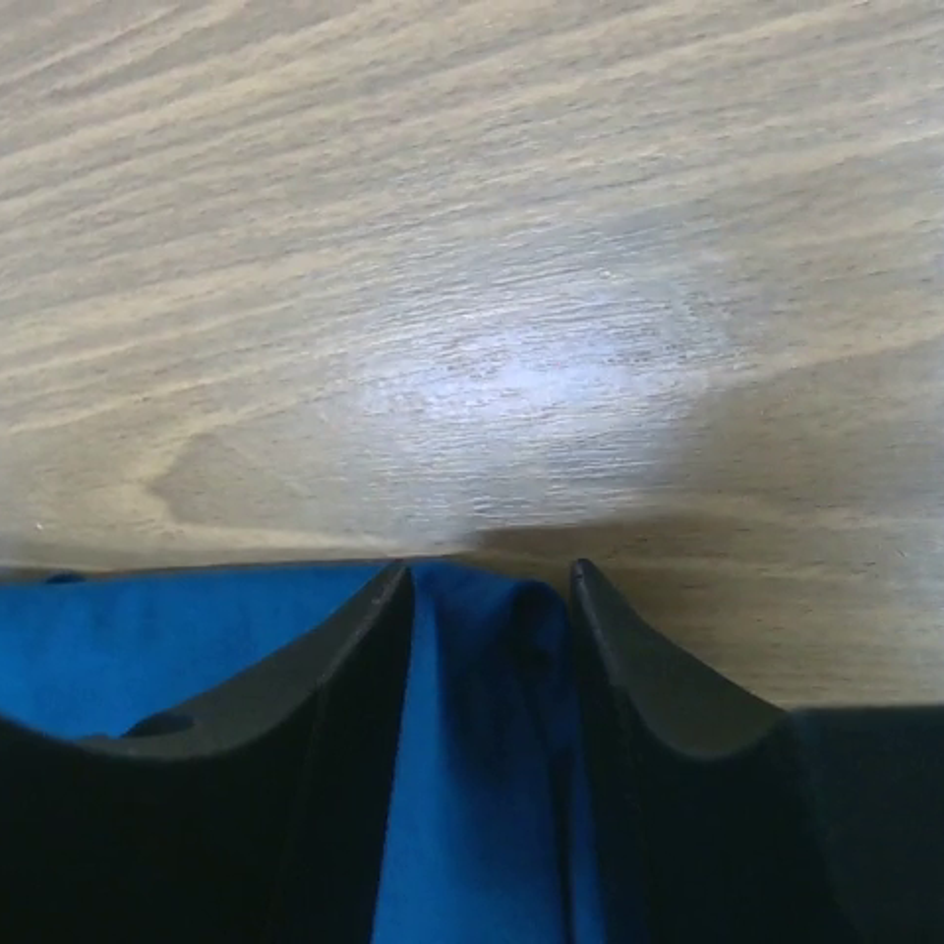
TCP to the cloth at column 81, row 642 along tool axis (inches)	0.4
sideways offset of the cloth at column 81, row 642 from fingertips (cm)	left by 10.2
